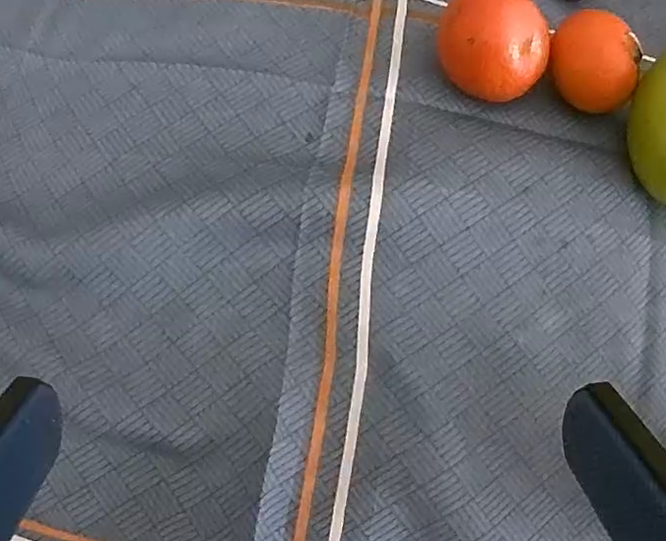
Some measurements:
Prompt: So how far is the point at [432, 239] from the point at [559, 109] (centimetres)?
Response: roughly 7.1cm

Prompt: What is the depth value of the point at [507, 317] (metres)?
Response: Close to 0.187m.

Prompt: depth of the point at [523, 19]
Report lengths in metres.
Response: That's 0.180m.

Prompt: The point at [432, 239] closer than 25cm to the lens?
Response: yes

